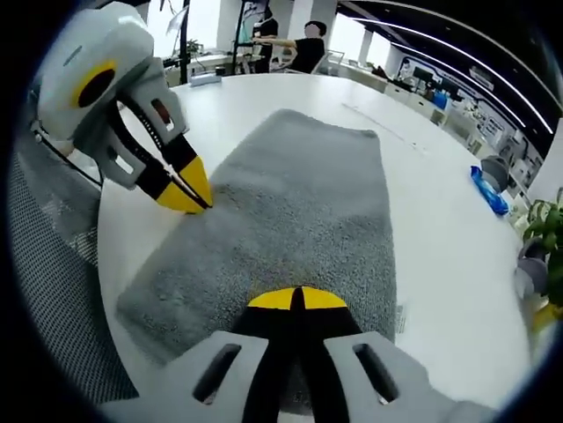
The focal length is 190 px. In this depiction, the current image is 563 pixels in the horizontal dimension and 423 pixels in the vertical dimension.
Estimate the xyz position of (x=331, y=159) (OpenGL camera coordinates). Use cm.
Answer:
(5.0, 5.8, -23.1)

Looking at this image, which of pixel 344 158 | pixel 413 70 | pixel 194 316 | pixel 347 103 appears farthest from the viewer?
pixel 413 70

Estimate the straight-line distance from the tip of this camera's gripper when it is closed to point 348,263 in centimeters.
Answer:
3.7

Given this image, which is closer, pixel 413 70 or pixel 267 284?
pixel 267 284

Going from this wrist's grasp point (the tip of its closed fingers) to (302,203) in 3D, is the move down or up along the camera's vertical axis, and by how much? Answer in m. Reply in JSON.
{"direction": "up", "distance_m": 0.057}

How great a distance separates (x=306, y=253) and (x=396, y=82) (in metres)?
3.072

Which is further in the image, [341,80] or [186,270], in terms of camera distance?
[341,80]

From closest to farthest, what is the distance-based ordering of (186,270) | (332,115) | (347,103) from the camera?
(186,270), (332,115), (347,103)

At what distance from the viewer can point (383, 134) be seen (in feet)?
1.147

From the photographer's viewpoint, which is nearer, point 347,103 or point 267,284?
point 267,284

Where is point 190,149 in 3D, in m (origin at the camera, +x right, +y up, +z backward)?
(-0.078, 0.043, -0.124)

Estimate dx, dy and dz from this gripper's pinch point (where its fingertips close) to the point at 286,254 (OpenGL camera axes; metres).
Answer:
(-0.016, 0.018, -0.011)

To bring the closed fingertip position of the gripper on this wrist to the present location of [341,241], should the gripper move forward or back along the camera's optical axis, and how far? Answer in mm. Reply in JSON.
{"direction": "forward", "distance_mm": 24}

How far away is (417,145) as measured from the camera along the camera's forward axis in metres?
0.361

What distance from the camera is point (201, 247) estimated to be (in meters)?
0.131

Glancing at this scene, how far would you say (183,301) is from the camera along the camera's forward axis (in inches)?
3.99

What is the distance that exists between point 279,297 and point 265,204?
91 millimetres

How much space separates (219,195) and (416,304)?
0.684ft

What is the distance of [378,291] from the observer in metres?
0.125

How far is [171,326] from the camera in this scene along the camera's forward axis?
0.087 meters

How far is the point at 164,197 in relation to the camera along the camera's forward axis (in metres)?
0.119

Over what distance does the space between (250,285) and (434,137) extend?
70.3 centimetres

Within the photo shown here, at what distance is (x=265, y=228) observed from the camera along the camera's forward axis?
150mm

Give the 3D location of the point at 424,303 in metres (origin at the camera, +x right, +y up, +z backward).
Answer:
(0.121, -0.090, -0.120)

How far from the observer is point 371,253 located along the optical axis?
0.481 ft

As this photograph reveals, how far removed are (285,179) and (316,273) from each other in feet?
0.334

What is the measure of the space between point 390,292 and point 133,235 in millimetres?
232
